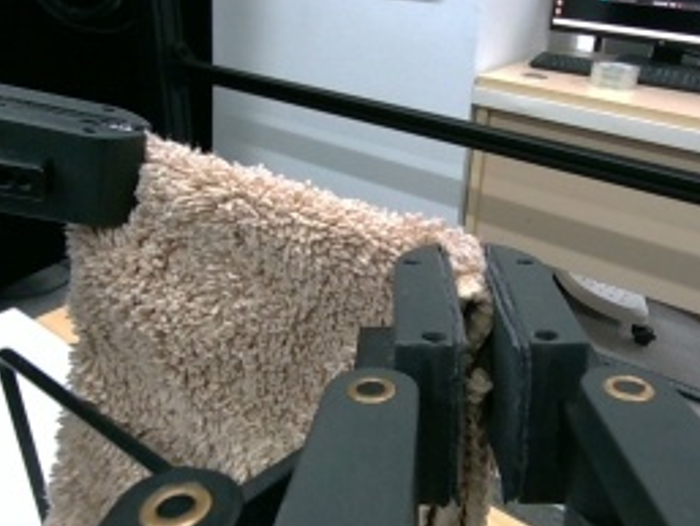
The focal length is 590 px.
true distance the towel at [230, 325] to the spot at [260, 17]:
1.63 m
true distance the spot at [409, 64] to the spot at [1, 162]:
1.35 m
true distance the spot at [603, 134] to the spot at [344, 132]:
0.69 m
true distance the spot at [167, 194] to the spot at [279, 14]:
1.57 m
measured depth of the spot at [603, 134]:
1.18 m
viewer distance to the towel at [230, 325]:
0.14 m
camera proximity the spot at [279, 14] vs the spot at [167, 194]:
the spot at [167, 194]
